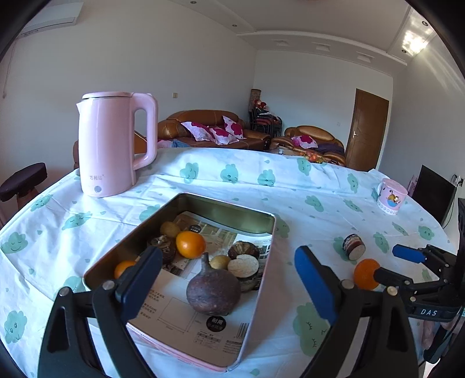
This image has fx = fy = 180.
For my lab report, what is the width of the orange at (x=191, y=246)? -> Roughly 1.5 inches
